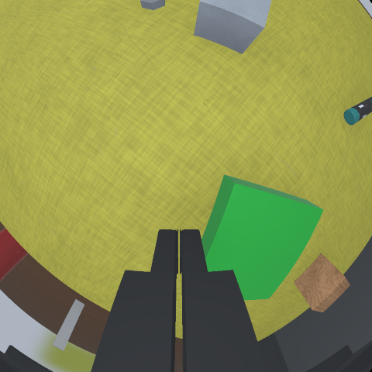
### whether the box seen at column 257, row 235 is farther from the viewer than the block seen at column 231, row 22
yes

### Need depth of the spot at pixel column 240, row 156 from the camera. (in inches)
Roughly 5 inches from the viewpoint.

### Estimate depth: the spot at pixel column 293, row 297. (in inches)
Maybe 7 inches.

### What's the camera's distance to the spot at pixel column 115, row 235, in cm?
Approximately 13 centimeters.

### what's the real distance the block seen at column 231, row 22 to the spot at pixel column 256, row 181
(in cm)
About 12 centimeters apart.

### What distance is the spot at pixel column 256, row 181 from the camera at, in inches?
It's roughly 5 inches from the lens.

